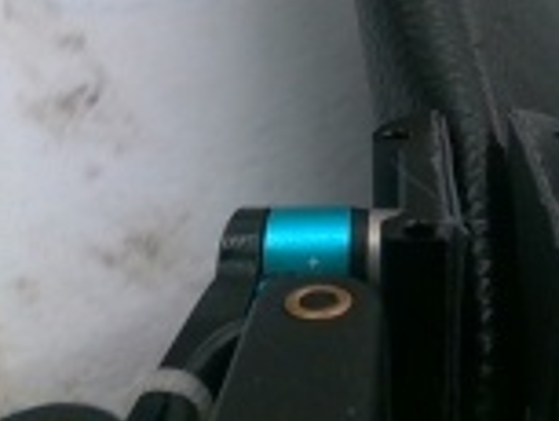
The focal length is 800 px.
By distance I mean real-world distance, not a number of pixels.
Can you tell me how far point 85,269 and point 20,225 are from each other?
15 mm

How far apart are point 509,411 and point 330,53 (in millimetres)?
128

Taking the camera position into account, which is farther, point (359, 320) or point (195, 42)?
point (195, 42)

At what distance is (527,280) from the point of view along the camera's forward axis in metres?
0.090

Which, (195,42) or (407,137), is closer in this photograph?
(407,137)

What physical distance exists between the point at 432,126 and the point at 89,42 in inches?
4.21

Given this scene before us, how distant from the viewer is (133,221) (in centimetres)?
16.0

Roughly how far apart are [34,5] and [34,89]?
2.6 centimetres

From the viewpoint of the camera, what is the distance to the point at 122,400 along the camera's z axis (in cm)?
13.9

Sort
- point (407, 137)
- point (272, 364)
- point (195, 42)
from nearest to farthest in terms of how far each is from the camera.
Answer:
point (272, 364)
point (407, 137)
point (195, 42)

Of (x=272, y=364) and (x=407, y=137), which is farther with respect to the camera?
(x=407, y=137)

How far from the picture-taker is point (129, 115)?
6.88 inches

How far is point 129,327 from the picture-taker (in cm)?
14.7

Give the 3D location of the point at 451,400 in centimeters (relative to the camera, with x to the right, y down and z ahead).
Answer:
(1.9, 2.1, 8.6)

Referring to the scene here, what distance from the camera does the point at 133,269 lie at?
0.154 meters

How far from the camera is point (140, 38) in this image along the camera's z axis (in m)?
0.189

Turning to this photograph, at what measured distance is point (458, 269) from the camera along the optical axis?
0.082 m

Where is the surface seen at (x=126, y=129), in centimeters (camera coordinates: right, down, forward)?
(-3.1, -1.7, 17.2)

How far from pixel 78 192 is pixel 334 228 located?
3.34 inches

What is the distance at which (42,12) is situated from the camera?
18.6cm

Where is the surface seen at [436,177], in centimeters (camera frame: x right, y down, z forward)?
(1.8, -0.4, 9.1)

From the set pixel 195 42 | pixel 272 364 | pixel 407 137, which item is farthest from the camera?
pixel 195 42

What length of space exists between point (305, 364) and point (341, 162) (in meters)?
0.116
